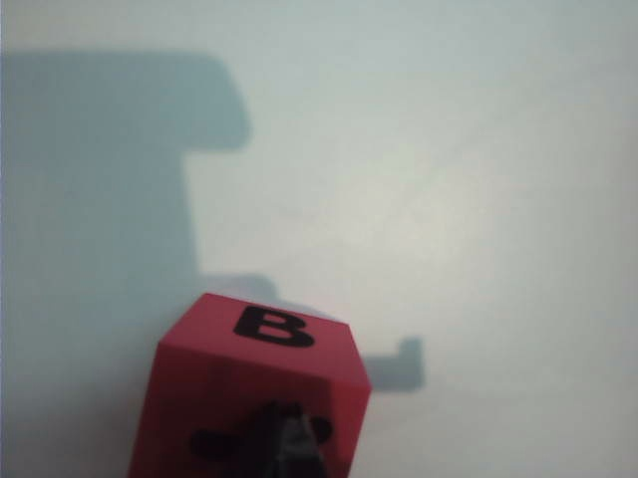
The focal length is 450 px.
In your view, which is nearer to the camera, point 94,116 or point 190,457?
point 190,457

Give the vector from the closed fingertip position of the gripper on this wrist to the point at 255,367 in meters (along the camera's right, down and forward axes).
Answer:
(-0.007, -0.009, 0.009)

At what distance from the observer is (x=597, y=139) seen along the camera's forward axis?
15.3cm

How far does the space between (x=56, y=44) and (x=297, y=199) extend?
0.089 m

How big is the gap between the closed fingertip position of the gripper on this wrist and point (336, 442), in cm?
1.9

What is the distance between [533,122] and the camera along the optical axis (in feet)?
0.495

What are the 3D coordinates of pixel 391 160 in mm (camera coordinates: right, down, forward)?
(21, -26, 150)

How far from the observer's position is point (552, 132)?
0.498ft

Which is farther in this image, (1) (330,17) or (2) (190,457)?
(1) (330,17)

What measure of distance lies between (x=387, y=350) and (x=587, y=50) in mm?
120

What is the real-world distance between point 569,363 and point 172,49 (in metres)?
0.172

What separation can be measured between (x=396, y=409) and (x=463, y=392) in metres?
0.025

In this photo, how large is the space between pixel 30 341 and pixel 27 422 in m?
0.030

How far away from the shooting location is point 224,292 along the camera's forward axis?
0.154m

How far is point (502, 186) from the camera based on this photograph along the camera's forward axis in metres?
0.153

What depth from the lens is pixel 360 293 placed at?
0.511ft

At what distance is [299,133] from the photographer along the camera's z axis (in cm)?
14.8

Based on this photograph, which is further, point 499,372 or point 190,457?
point 499,372

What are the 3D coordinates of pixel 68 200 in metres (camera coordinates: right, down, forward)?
(-0.084, -0.013, 0.147)

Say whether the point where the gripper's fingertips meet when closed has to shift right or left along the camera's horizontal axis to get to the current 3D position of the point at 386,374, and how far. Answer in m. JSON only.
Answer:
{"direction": "right", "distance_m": 0.030}

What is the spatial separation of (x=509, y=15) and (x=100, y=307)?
0.165 metres

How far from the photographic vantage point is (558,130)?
0.152 metres

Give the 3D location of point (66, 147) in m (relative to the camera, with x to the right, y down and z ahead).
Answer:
(-0.083, -0.030, 0.145)

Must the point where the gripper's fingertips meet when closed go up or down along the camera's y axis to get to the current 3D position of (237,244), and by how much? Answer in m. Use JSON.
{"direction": "up", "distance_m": 0.036}

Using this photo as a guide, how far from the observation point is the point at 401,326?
0.158 m
